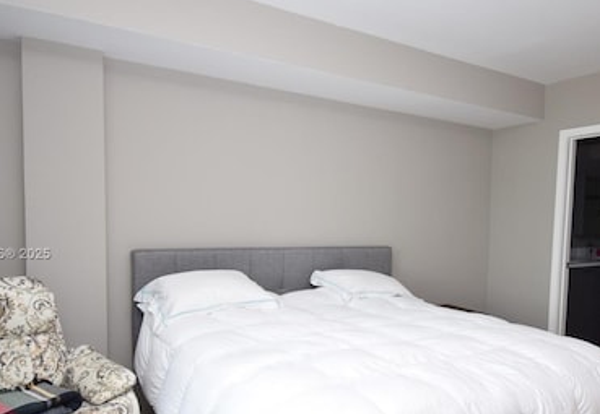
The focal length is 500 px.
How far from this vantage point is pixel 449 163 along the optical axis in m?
4.50

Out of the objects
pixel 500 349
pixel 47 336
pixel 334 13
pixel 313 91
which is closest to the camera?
pixel 500 349

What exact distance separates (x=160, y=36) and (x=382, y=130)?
1.99 metres

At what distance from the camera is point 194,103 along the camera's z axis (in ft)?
11.2

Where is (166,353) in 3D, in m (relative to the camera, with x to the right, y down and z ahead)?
(-0.62, 0.70, 2.42)

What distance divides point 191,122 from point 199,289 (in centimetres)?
114

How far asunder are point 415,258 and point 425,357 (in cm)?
243

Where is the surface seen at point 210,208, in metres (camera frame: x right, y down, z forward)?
(-0.58, 0.02, 3.46)

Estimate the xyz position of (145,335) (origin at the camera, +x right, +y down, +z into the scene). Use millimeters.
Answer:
(-840, 719, 2835)

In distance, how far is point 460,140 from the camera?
457 centimetres

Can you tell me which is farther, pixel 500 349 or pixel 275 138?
pixel 275 138

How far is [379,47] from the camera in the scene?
3.39 meters

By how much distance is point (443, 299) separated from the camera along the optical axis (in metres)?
4.44

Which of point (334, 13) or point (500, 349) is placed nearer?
point (500, 349)

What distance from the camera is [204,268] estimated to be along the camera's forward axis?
3.33m

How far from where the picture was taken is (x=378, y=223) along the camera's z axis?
4.14m

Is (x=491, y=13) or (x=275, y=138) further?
(x=275, y=138)

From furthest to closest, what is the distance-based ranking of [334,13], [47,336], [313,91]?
[313,91] > [334,13] > [47,336]

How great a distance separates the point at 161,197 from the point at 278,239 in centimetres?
86

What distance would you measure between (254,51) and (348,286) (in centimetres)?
161

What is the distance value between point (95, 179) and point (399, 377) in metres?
2.09

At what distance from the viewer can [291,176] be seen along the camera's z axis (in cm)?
375

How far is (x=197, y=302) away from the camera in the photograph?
2.82 m
